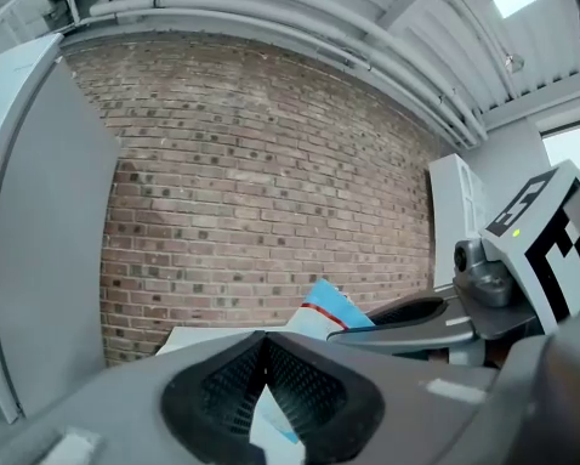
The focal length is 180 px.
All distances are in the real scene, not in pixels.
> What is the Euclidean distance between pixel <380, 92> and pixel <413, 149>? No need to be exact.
0.6 m
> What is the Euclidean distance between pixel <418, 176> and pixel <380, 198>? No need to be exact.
0.6 m
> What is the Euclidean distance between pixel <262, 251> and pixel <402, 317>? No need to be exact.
0.7 m
